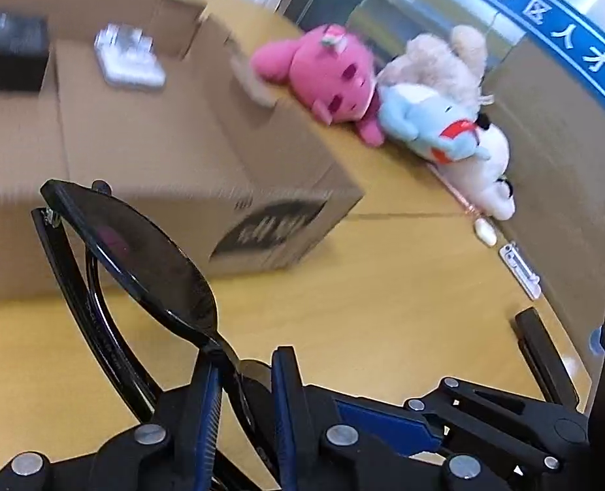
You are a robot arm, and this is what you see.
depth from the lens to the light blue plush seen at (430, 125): 55 cm
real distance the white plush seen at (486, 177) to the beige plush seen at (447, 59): 21 cm
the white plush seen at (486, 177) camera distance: 63 cm
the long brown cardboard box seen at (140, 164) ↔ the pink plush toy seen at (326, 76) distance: 32 cm
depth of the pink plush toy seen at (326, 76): 51 cm
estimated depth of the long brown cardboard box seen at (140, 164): 30 cm
